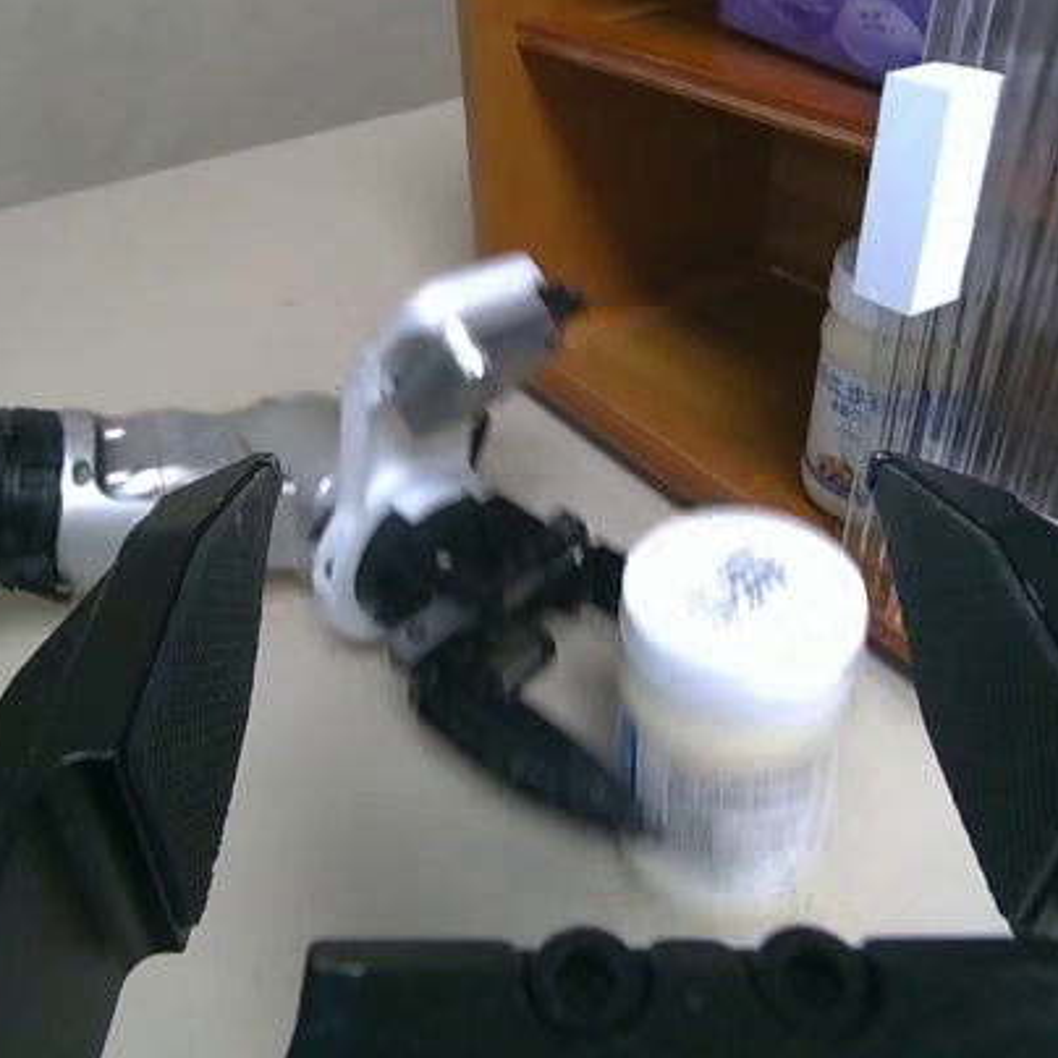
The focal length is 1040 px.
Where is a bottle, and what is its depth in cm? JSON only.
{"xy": [745, 603], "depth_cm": 21.6}
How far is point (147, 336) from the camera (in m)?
0.482
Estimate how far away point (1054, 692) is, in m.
0.074
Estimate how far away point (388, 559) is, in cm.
28.5
